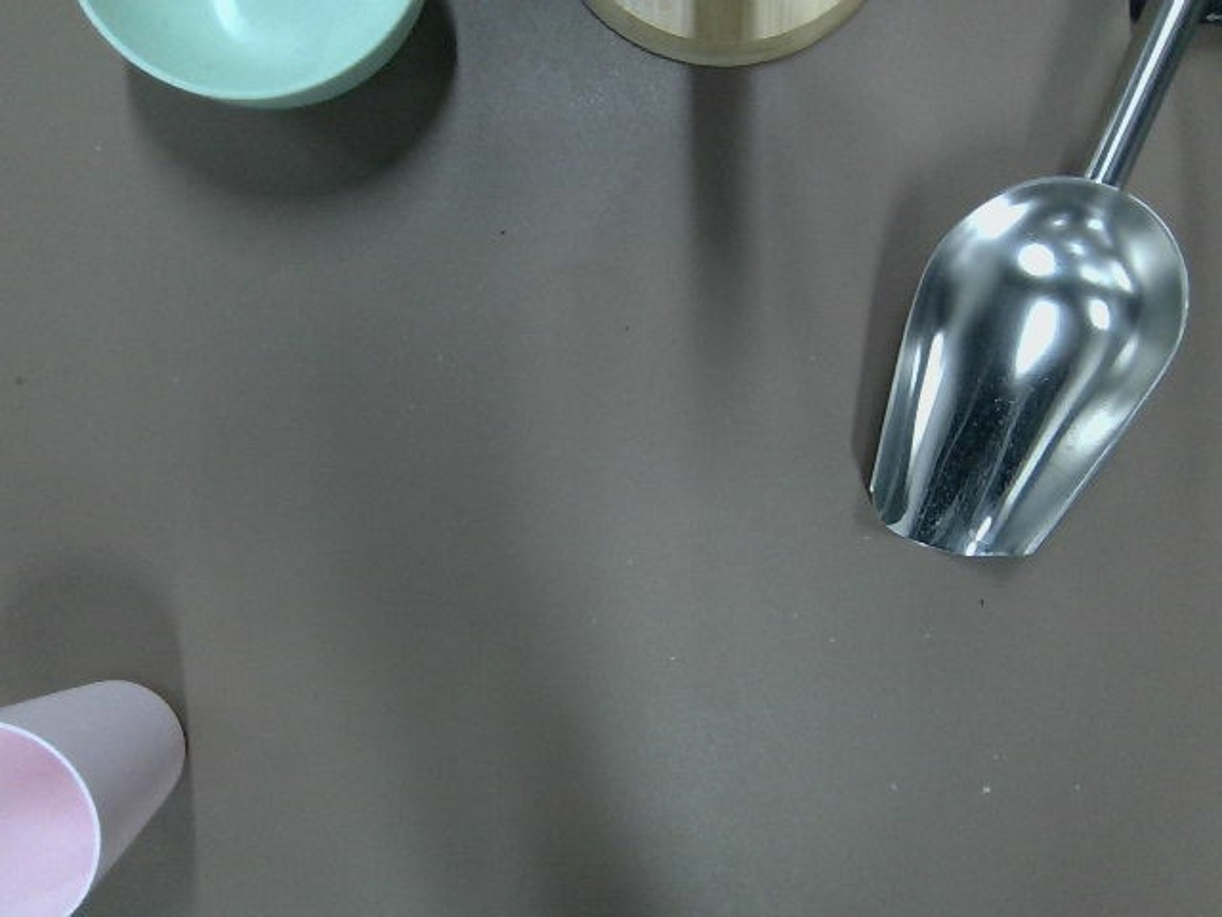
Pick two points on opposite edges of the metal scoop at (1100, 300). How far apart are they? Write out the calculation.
Actual span ~ 9.0 cm
Opposite edges: (971, 213), (1175, 351)
Span in the image = sqrt((1175 - 971)**2 + (351 - 213)**2) = 246 px
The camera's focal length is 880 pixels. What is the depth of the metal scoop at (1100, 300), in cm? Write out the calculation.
Distance from the camera = focal length * actual span / span in the image = 880 * 9.0 / 246 = 32.2 cm
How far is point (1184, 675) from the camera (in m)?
0.367
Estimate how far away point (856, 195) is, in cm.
36.1
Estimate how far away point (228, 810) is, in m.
0.372
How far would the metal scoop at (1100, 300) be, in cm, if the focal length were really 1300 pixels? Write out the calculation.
Distance from the camera = focal length * actual span / span in the image = 1300 * 9.0 / 246 = 47.6 cm
